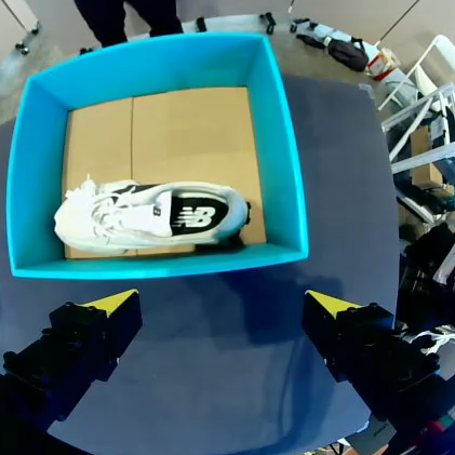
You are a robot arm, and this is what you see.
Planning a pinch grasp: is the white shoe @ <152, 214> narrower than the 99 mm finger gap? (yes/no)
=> yes
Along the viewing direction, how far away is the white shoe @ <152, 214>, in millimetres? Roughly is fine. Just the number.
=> 252
